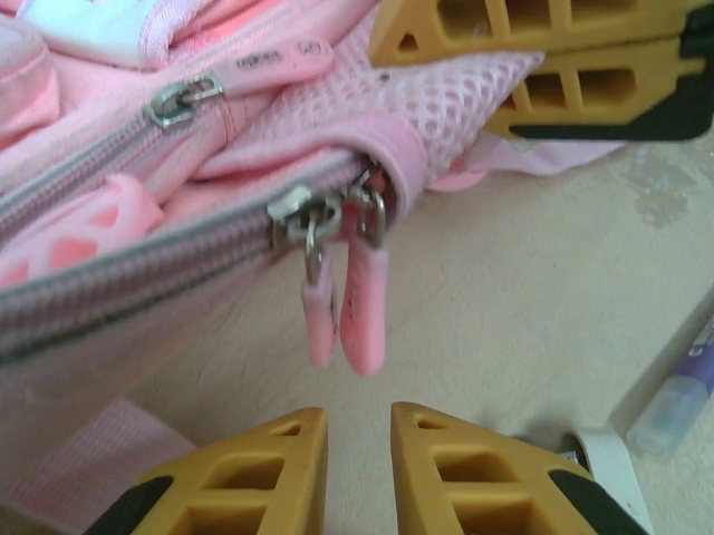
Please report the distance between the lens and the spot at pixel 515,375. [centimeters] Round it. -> 19 centimeters
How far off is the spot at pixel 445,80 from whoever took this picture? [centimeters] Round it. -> 8 centimeters
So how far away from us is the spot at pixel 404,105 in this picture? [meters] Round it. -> 0.08 meters
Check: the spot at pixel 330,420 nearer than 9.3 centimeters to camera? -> No
